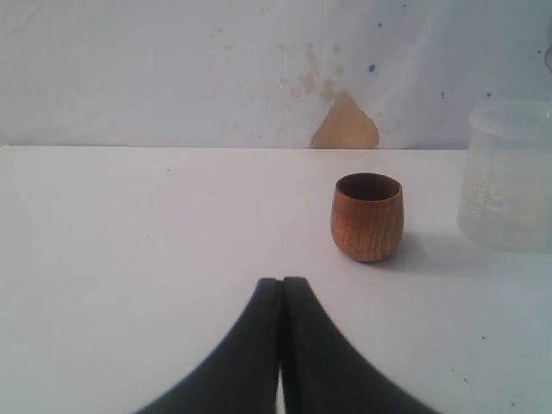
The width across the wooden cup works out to 7.3 centimeters.
